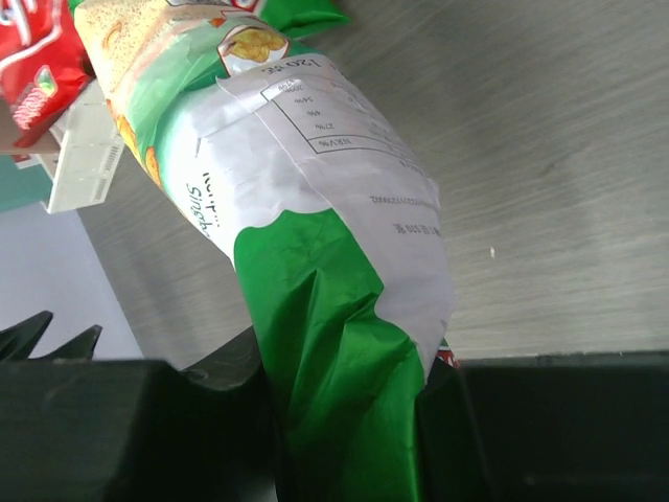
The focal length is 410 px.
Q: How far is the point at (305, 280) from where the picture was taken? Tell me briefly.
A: From the viewpoint of this photo, the point at (305, 280) is 8.4 cm away.
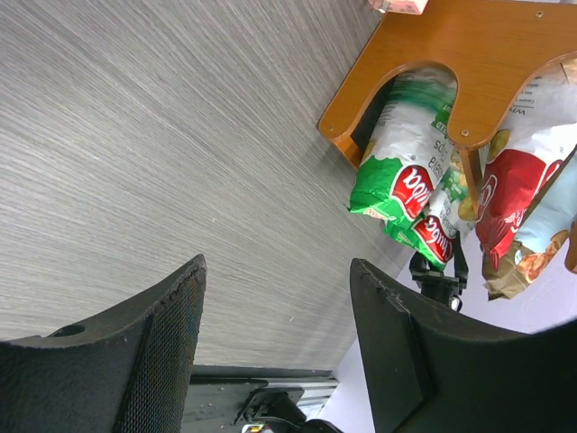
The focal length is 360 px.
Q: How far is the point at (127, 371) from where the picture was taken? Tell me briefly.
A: From the viewpoint of this photo, the point at (127, 371) is 7.1 cm away.
